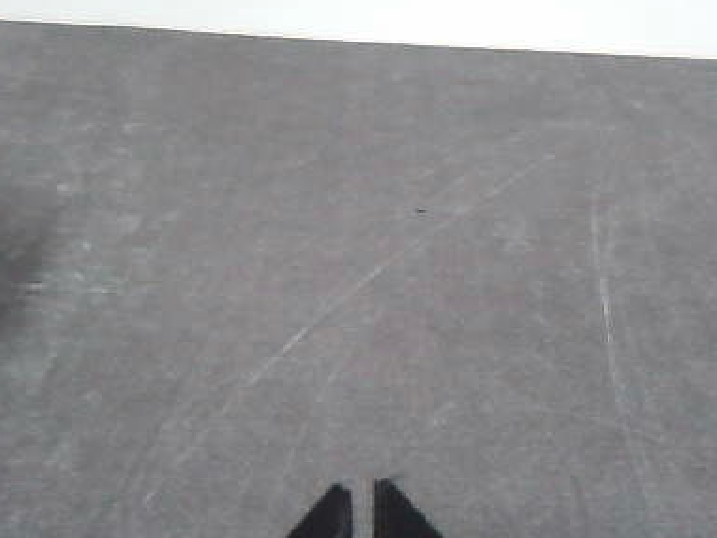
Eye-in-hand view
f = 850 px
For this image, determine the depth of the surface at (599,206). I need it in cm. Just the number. 47.5
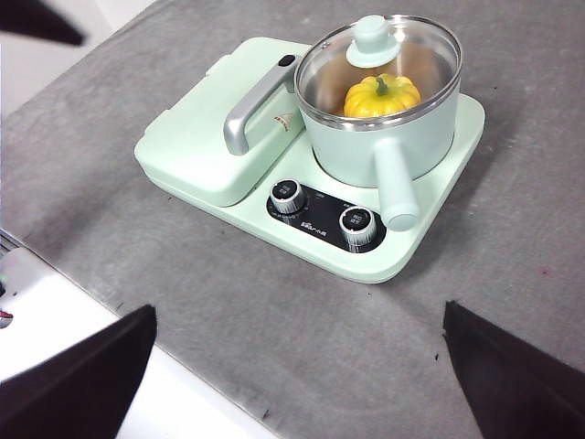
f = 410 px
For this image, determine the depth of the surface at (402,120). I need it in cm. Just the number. 35.2
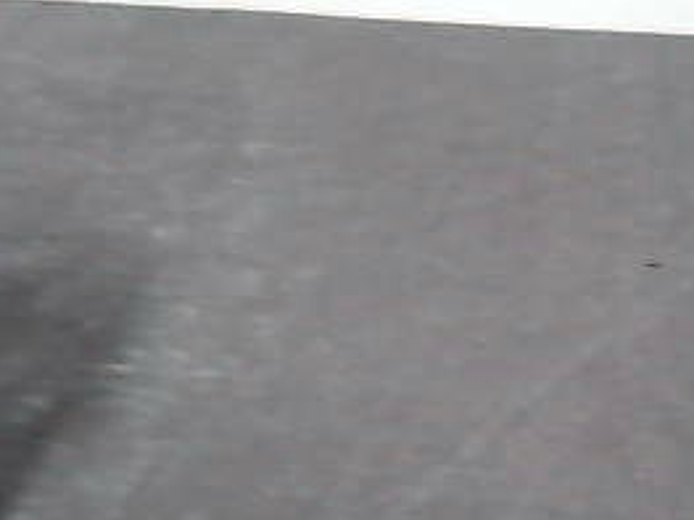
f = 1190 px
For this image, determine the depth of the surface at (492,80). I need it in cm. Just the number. 62.2
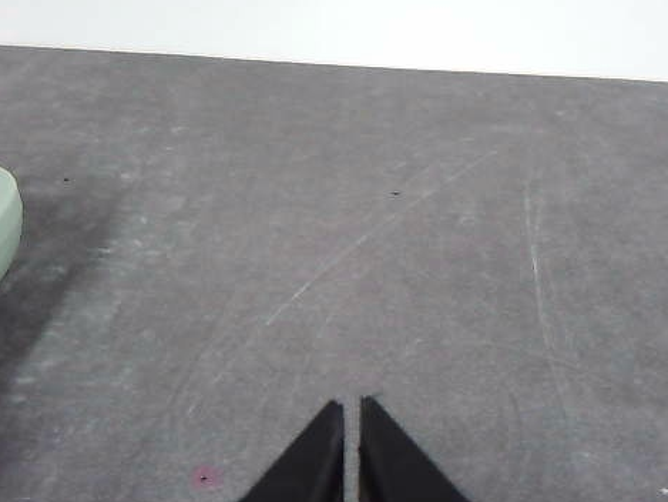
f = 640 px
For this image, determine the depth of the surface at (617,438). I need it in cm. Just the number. 27.4
